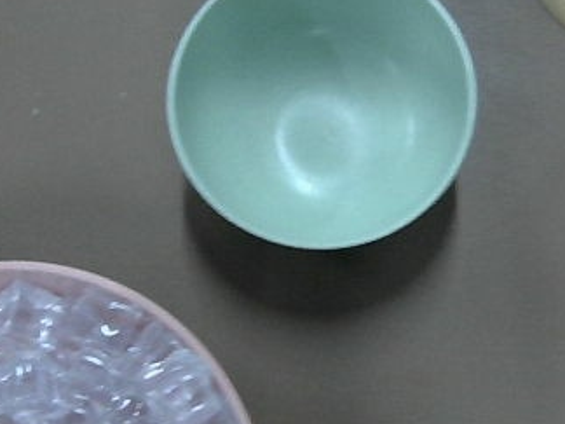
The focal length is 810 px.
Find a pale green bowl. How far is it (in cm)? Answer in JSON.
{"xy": [321, 77], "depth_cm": 40.4}
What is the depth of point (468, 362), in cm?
38.8
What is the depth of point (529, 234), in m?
0.396
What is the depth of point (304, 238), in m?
0.360
